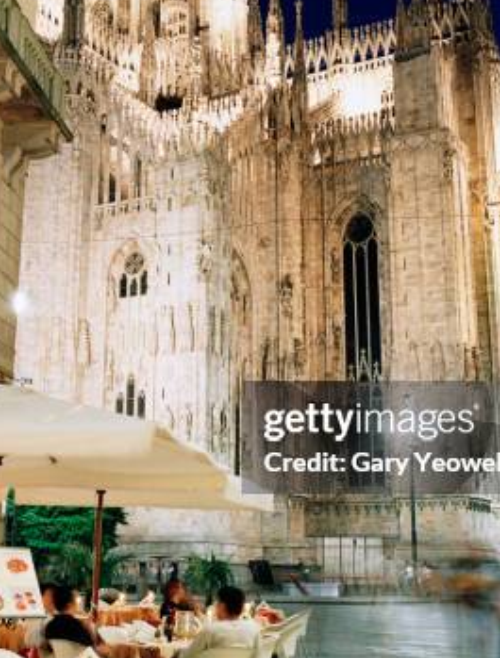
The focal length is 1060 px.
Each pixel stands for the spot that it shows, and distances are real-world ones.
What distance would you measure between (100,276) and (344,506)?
11048mm

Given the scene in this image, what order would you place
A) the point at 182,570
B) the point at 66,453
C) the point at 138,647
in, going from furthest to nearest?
1. the point at 182,570
2. the point at 138,647
3. the point at 66,453

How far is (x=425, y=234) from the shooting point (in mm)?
37673

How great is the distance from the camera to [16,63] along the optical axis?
1197 cm

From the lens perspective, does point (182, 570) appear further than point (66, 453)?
Yes

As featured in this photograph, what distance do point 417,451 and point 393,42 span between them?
18.6 meters

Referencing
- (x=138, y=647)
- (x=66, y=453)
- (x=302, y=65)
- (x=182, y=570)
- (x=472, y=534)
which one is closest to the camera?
(x=66, y=453)

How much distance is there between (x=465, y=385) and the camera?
119ft

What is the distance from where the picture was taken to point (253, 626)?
746 centimetres

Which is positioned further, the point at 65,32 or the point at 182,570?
the point at 65,32

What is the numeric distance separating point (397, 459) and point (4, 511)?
20114 mm

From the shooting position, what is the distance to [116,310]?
109 ft

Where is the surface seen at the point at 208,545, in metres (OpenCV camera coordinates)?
(-1.15, 6.04, 30.19)

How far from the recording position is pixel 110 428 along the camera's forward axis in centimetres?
582

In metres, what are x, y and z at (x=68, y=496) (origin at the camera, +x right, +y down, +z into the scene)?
(-1.89, 1.75, 11.30)

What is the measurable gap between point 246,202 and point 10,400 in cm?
3285

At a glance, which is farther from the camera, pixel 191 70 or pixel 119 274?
pixel 191 70

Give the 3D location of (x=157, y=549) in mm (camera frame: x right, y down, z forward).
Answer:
(-2568, 6125, 30140)

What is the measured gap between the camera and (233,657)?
22.8 feet

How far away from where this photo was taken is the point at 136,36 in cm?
4659

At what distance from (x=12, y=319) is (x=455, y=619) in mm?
11290

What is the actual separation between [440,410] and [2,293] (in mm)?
25234

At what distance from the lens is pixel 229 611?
774 cm
